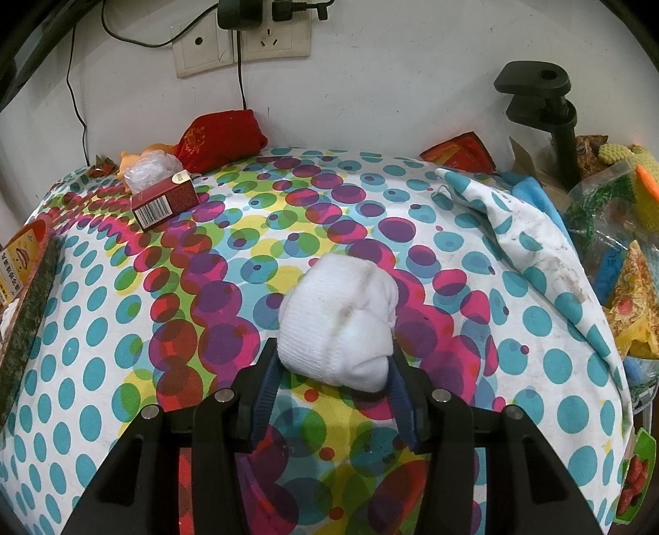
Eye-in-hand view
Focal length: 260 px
> How far would I have to move to get from the point at (510, 312) to the point at (490, 115) in a straight line? Use cm. Reply in plain English.
~23.0 cm
> Tell me the distance from the viewpoint to the point at (510, 312). Use cm. Reply in plain English.
Estimated at 13.2 cm.
> How much distance separates the camera from the point at (116, 292)? Use cm. Reply in plain English.
Estimated at 14.4 cm.
